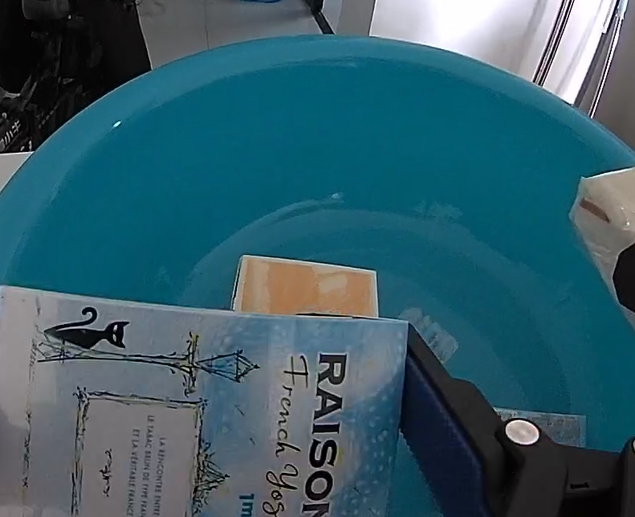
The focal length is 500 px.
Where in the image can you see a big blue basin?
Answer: (120, 165)
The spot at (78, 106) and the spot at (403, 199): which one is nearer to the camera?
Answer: The spot at (403, 199).
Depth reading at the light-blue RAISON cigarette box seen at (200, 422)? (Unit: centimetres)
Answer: 9.1 cm.
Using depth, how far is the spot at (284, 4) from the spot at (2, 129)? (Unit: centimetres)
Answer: 198.0 cm.
